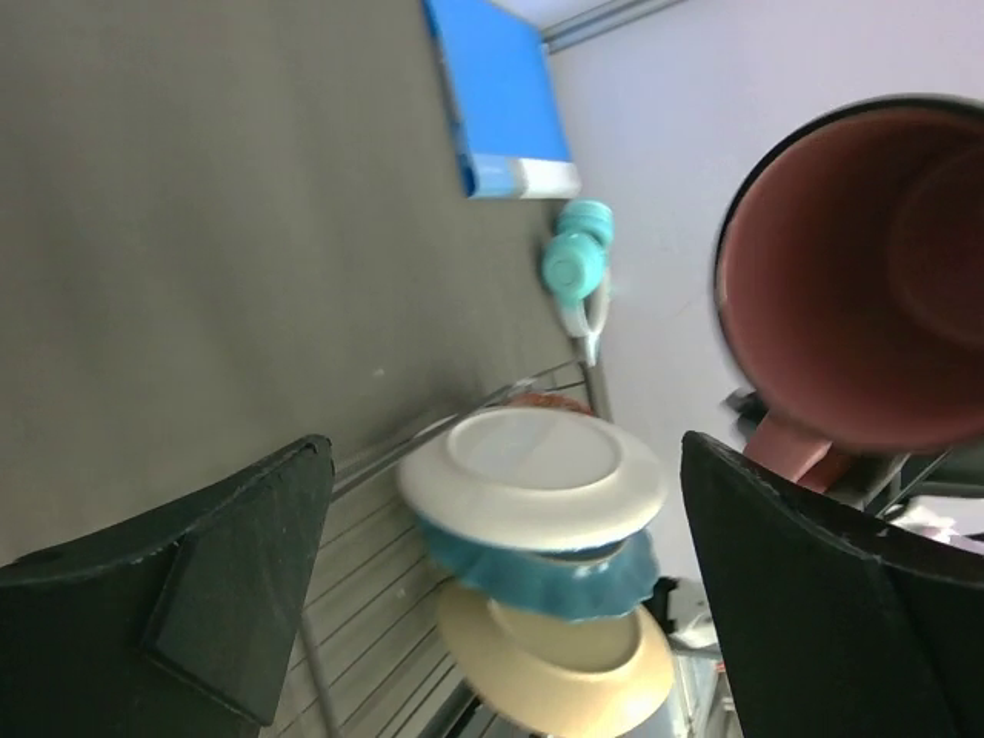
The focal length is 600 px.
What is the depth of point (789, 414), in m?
0.188
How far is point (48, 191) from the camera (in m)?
0.305
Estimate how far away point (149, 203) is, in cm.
35.1
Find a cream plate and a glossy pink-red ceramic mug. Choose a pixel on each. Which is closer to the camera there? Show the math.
Cream plate: pixel (572, 680), depth: about 43.4 cm
Glossy pink-red ceramic mug: pixel (849, 272), depth: about 21.8 cm
Comparison: 21.8 < 43.4
Closer: glossy pink-red ceramic mug
